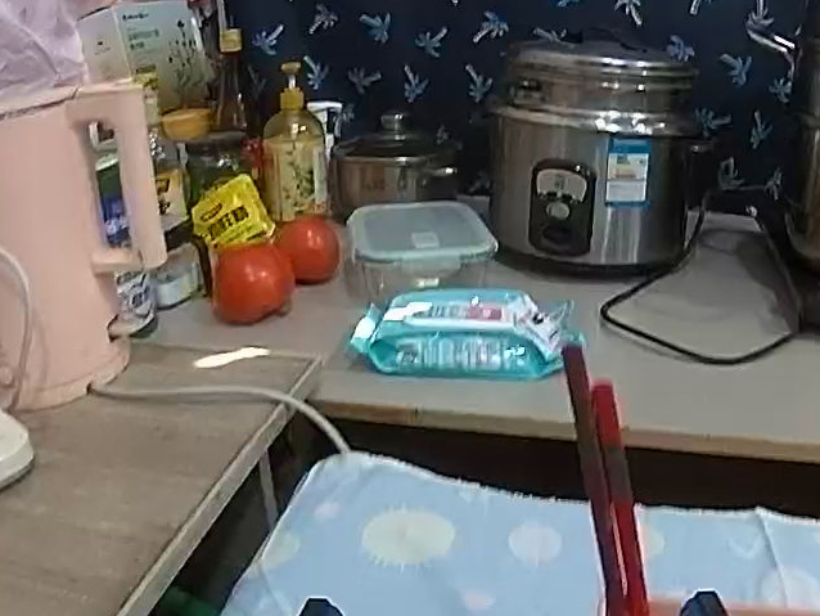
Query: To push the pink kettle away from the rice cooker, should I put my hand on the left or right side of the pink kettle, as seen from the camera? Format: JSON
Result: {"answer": "right"}
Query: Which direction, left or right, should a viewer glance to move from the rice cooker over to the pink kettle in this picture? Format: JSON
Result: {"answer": "left"}
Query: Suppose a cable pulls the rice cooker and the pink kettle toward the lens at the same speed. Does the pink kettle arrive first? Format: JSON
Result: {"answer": "yes"}
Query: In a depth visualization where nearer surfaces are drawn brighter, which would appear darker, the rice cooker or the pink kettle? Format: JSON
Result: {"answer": "the rice cooker"}
